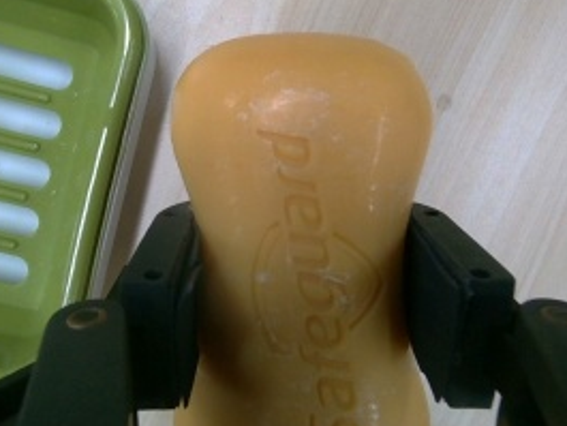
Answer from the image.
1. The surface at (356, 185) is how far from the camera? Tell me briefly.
Along the camera's viewing axis, the surface at (356, 185) is 8 centimetres out.
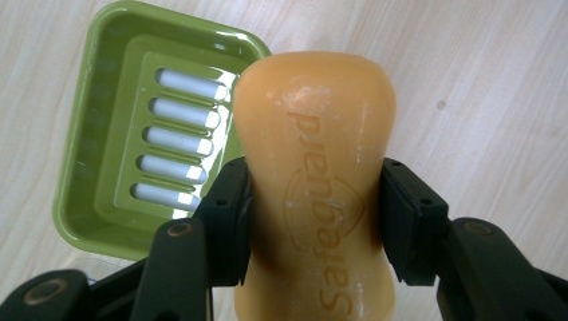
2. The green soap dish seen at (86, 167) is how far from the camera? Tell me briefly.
Along the camera's viewing axis, the green soap dish seen at (86, 167) is 16 centimetres out.
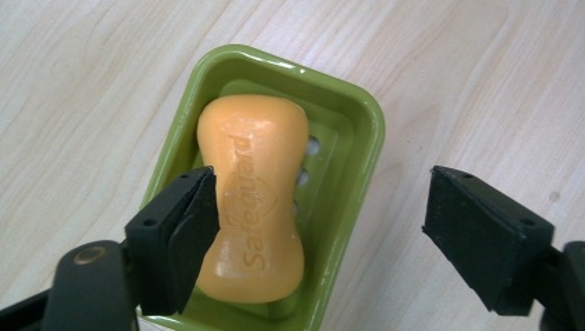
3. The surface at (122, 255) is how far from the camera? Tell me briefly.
Along the camera's viewing axis, the surface at (122, 255) is 6 centimetres out.
